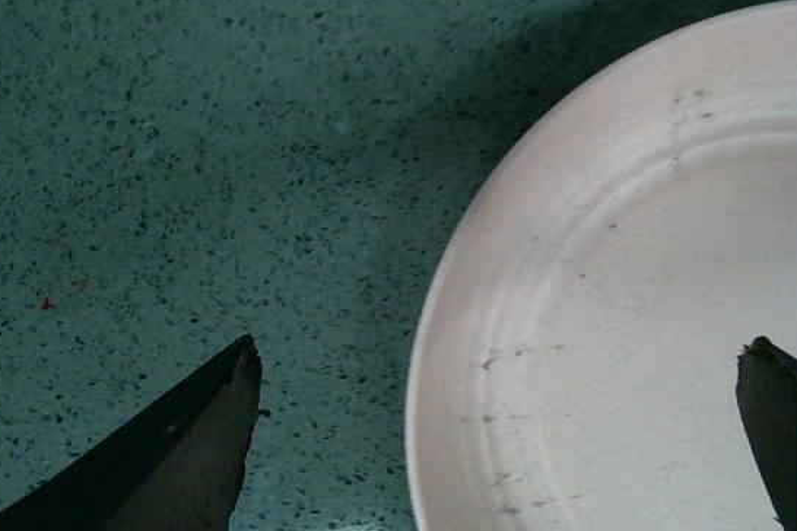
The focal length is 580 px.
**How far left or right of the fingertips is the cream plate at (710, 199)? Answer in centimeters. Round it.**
It comes to 7 centimeters to the right.

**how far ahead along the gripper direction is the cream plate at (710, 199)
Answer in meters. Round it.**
0.08 meters.

